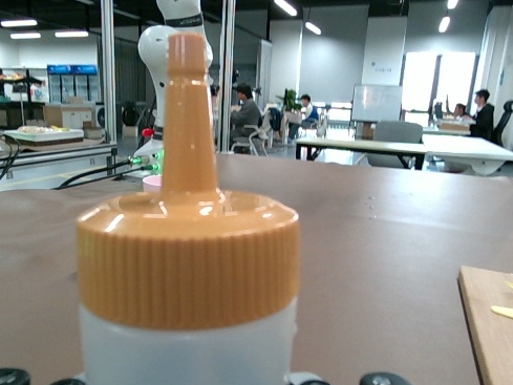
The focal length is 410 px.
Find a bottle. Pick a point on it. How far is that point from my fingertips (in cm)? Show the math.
Where the fingertips would meet: at (208, 352), depth: about 16.4 cm
Bottle: at (189, 264), depth: about 7.4 cm
Forward = object depth - fingertip depth = 7.4 - 16.4 = -9.0 cm
Right of the fingertips: about 0.2 cm
Down from the fingertips: about -4.9 cm
Straight-line distance = sqrt(forward^2 + right^2 + down^2) = sqrt((-9.0)^2 + 0.2^2 + (-4.9)^2) = 10.2 cm
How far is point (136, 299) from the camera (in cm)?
7.5
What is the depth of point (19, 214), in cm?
74.8
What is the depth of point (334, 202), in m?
0.971
